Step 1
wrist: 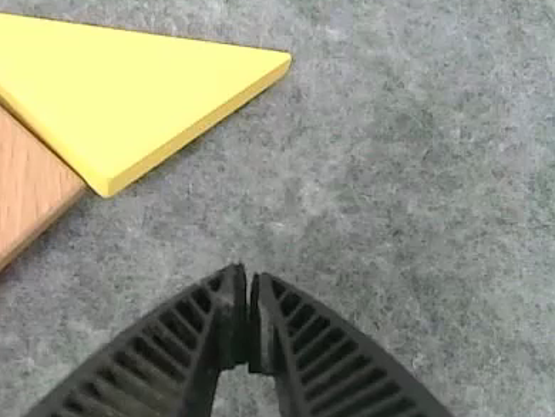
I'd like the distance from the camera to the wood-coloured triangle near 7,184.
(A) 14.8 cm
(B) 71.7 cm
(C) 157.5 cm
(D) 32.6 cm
A
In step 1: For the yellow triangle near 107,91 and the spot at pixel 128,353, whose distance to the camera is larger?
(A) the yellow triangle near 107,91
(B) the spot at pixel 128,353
A
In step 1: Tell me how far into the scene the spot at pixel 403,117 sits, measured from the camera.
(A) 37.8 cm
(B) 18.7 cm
B
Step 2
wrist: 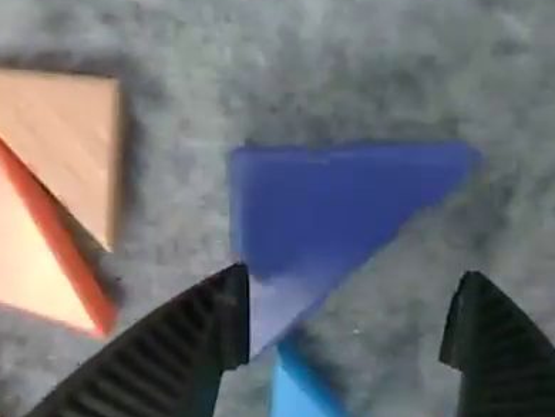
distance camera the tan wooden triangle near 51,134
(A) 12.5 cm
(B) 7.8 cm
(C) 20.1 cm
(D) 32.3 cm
A
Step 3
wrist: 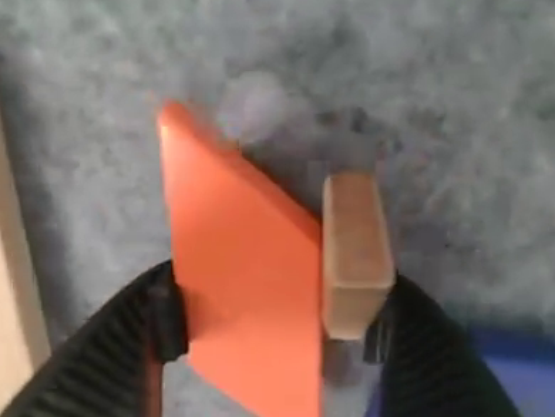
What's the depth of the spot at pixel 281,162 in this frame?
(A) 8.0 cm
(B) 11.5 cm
B
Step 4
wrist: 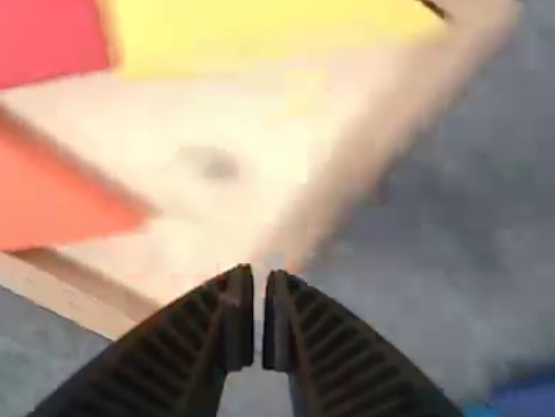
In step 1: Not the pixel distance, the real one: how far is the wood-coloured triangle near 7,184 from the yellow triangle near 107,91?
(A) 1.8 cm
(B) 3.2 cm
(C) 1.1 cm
B
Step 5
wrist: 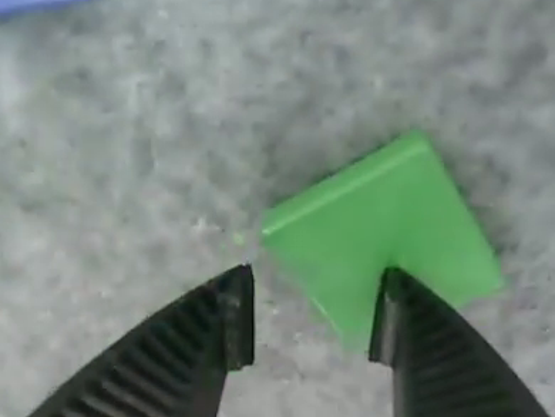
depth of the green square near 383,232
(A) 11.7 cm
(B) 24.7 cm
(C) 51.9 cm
A
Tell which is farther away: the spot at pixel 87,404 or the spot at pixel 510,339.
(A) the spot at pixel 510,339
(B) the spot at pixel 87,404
A
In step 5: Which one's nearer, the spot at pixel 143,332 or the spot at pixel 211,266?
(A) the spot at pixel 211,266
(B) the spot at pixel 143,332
B
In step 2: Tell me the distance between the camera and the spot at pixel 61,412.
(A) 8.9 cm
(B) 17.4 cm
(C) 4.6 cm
A
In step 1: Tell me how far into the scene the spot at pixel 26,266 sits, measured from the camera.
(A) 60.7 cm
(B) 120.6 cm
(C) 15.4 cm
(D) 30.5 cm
C
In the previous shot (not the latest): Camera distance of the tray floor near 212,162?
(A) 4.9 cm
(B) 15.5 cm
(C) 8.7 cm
B
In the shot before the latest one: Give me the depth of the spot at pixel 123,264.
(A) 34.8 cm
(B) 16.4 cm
B
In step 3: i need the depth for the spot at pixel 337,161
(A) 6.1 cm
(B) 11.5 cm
B
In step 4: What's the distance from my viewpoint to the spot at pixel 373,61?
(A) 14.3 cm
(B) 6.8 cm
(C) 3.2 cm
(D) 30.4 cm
A
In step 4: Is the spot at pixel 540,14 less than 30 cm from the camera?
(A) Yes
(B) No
A
